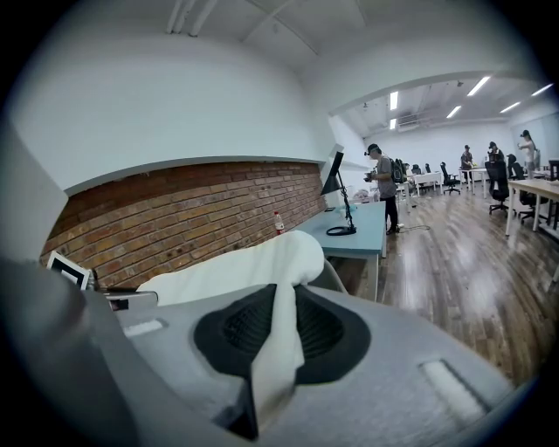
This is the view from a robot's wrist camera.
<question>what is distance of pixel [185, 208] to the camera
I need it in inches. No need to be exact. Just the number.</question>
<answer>26</answer>
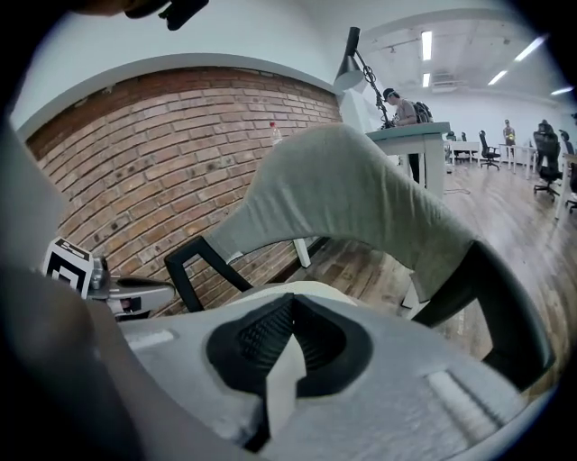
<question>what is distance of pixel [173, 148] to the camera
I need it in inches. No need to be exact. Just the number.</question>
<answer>17</answer>
